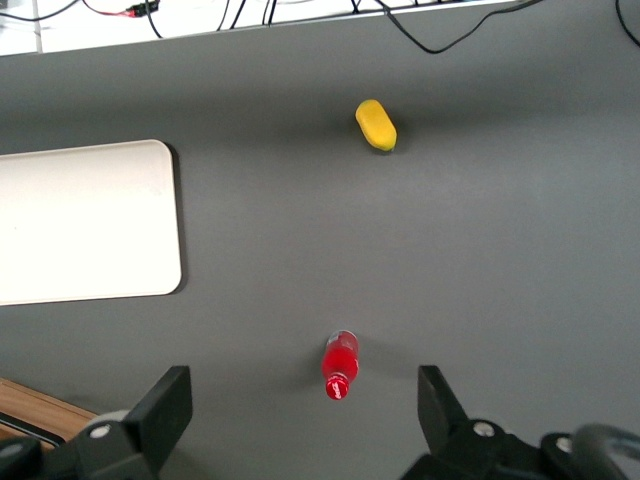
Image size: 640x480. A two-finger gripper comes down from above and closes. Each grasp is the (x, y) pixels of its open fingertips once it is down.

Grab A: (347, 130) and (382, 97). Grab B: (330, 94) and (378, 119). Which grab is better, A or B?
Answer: A

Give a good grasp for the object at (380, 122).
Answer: [[359, 144], [390, 114]]

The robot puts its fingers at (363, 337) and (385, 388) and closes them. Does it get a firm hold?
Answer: No

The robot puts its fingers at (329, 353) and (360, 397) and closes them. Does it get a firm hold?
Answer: Yes

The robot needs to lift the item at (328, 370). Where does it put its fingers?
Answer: [[310, 373], [365, 388]]

